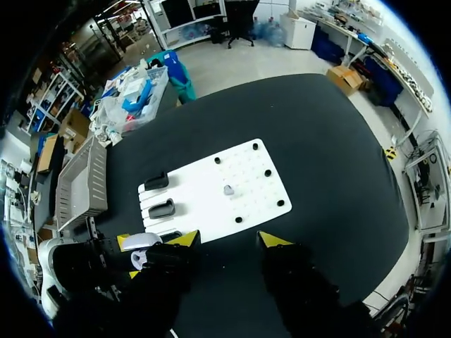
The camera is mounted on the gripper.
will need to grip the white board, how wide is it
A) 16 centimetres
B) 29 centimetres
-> A
